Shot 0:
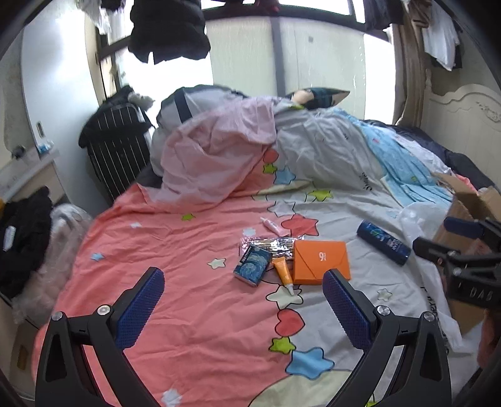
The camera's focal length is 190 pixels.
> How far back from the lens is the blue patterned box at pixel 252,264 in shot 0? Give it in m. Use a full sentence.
The blue patterned box at pixel 252,264 in shot 0 is at a depth of 0.314 m.
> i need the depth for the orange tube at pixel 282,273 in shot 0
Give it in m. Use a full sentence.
The depth of the orange tube at pixel 282,273 in shot 0 is 0.310 m.
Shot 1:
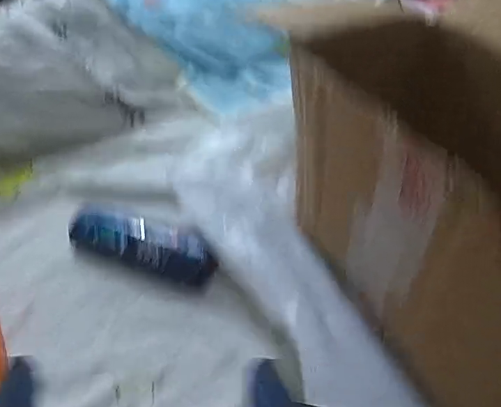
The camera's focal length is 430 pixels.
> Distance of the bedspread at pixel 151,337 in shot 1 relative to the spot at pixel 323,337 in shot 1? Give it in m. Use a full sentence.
Measured in 3D, the distance from the spot at pixel 323,337 in shot 1 to the bedspread at pixel 151,337 in shot 1 is 0.122 m.
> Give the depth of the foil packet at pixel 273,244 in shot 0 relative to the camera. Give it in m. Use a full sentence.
The camera is separated from the foil packet at pixel 273,244 in shot 0 by 0.366 m.
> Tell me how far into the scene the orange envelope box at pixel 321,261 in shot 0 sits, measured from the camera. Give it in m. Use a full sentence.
Seen from the camera, the orange envelope box at pixel 321,261 in shot 0 lies at a depth of 0.300 m.
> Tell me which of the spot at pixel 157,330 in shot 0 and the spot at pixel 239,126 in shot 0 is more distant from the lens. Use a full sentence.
Ranking the spot at pixel 157,330 in shot 0 and the spot at pixel 239,126 in shot 0 by depth, the farther comes out as the spot at pixel 239,126 in shot 0.
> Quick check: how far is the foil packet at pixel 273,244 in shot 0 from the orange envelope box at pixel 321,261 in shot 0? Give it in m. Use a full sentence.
A string stretched from the foil packet at pixel 273,244 in shot 0 to the orange envelope box at pixel 321,261 in shot 0 would measure 0.102 m.
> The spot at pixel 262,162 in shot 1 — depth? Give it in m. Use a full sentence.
The image puts the spot at pixel 262,162 in shot 1 at a depth of 0.392 m.
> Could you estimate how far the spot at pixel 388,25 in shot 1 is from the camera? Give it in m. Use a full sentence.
As far as I can tell, the spot at pixel 388,25 in shot 1 is 0.316 m from the camera.
